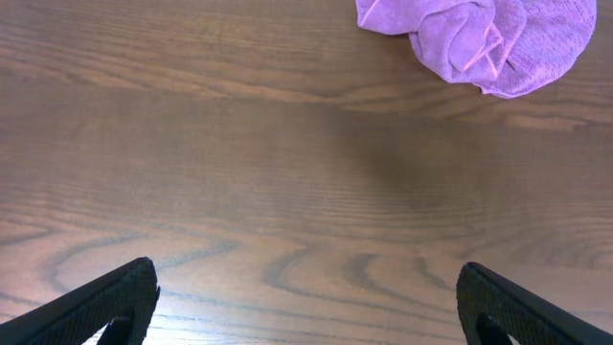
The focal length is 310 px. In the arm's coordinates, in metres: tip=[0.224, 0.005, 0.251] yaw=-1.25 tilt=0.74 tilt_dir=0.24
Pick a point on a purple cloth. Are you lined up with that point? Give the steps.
Purple cloth: at (501, 44)
Spot straight below the gripper: (286, 274)
Error right in the image ≈ 0.271 m
Error up in the image ≈ 0.286 m
Image right, in the arm's axes = (cos(yaw), sin(yaw)) = (cos(-1.25), sin(-1.25)) = (0.315, -0.949)
Image up, in the arm's axes = (-sin(yaw), cos(yaw)) = (0.949, 0.315)
Move = error right × image right + error up × image up = 0.271 × (0.315, -0.949) + 0.286 × (0.949, 0.315) = (0.357, -0.167) m
Goal = tip + move = (0.224, 0.005) + (0.357, -0.167) = (0.581, -0.162) m
Length of the move = √(0.357² + (-0.167)²) = 0.394 m
Lined up (within 0.02 m)? 0.394 ≥ 0.02, so no
